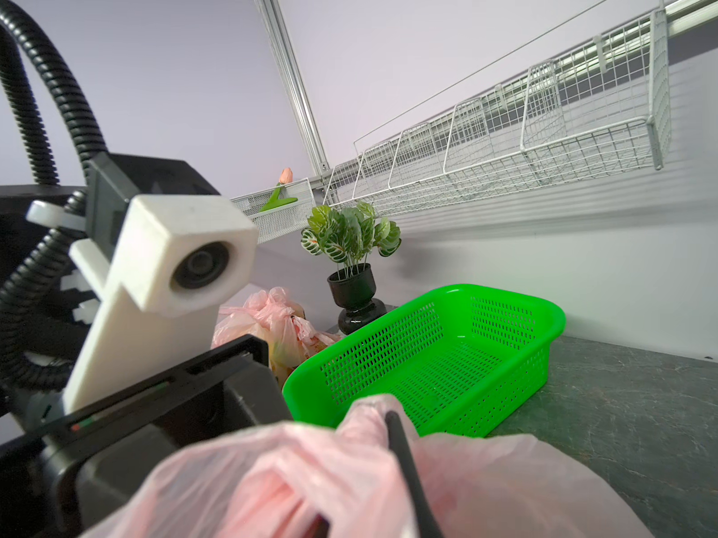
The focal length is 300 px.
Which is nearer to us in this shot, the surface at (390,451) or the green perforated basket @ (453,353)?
surface at (390,451)
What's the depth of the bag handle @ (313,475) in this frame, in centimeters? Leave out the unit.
6.9
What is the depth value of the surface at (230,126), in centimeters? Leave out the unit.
75.7
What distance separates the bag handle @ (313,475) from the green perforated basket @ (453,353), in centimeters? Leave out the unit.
51.7
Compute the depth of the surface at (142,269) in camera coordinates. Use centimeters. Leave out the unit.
8.0
